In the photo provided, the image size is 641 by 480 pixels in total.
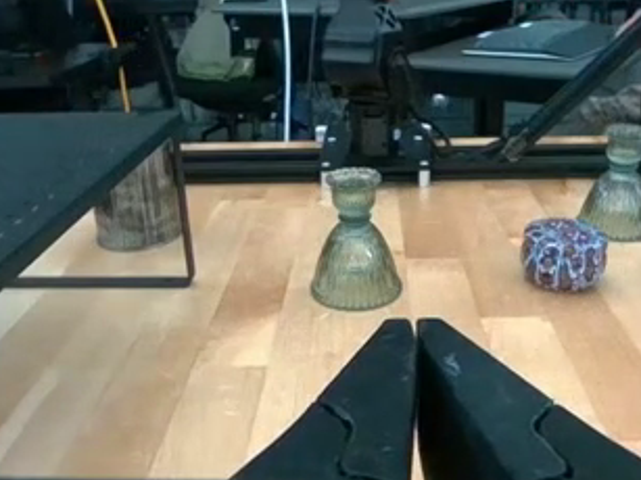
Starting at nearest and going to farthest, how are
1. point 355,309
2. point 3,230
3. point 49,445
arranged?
point 3,230
point 49,445
point 355,309

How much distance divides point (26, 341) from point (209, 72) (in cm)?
178.0

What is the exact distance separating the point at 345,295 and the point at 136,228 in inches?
8.00

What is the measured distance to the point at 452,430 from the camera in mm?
79

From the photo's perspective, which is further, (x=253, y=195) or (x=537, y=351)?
(x=253, y=195)

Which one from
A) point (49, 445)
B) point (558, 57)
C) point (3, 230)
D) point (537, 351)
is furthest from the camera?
point (558, 57)

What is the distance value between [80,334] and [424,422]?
0.435 m

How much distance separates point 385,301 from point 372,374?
424mm

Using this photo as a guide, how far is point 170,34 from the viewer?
241.0cm

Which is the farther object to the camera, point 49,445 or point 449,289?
point 449,289

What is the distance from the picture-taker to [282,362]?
44.0 cm

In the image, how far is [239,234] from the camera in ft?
2.085

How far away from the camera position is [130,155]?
401mm

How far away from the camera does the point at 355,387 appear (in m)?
0.079

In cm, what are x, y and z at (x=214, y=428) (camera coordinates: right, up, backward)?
(-5.9, -10.5, -38.1)

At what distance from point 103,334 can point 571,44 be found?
1013mm

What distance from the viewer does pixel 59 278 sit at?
0.560 meters

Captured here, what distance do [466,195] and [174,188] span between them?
0.307m

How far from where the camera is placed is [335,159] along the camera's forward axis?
2.470ft

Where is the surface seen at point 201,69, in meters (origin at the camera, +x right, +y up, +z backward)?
(-0.376, 0.540, -2.150)

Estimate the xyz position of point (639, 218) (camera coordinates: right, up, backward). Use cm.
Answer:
(28.4, 2.0, -58.8)

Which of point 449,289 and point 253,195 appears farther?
point 253,195

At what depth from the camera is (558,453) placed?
0.206ft
